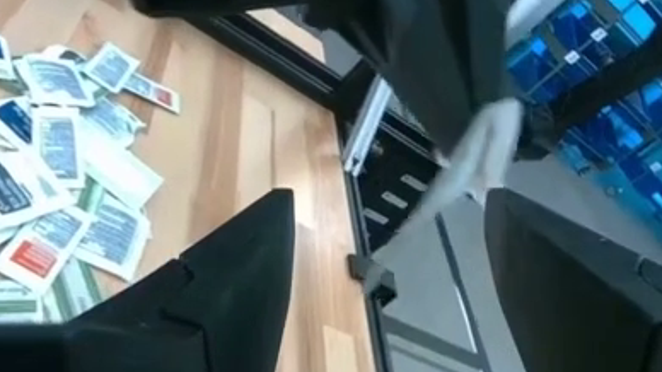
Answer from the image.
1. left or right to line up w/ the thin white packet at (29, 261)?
Pretty sure it's left.
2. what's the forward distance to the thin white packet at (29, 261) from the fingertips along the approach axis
Approx. 171 mm.
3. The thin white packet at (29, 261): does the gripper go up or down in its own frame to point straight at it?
Move down.
